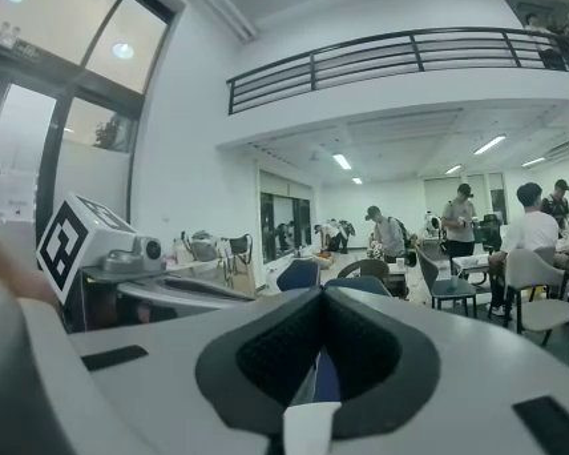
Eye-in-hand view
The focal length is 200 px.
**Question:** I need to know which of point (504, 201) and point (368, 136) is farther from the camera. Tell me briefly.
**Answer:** Of point (504, 201) and point (368, 136), the one with the larger depth is point (504, 201).

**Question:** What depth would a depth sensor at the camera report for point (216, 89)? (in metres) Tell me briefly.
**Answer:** The distance between the lens and point (216, 89) is 3.11 m.

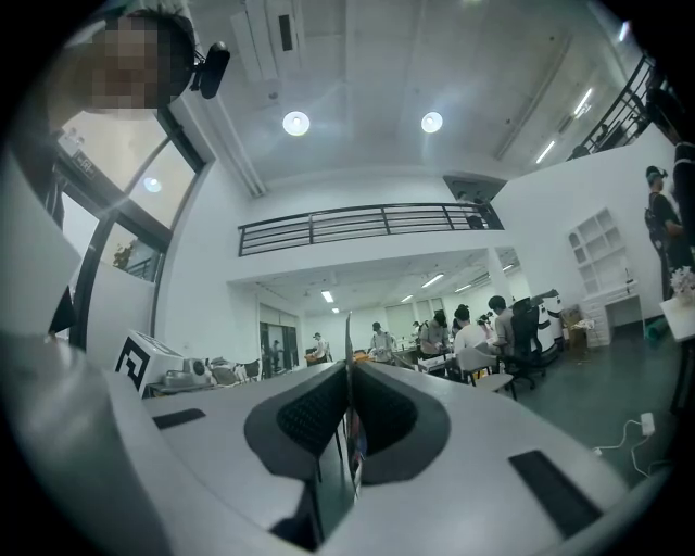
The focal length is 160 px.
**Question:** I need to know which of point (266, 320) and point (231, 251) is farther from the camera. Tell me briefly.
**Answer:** Of point (266, 320) and point (231, 251), the one with the larger depth is point (266, 320).

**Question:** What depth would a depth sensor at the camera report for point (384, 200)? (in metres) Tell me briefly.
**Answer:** The distance between the lens and point (384, 200) is 3.77 m.

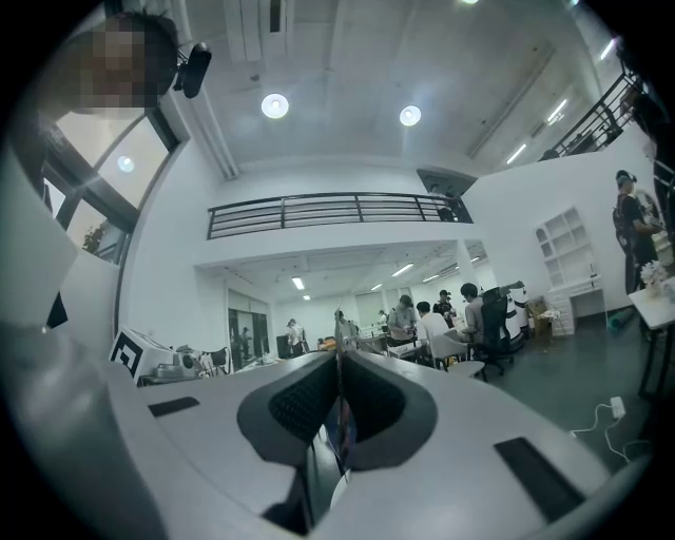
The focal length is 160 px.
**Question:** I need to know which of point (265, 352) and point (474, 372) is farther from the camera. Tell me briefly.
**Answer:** Of point (265, 352) and point (474, 372), the one with the larger depth is point (265, 352).

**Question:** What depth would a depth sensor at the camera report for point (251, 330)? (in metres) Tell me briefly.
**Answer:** The distance between the lens and point (251, 330) is 5.16 m.

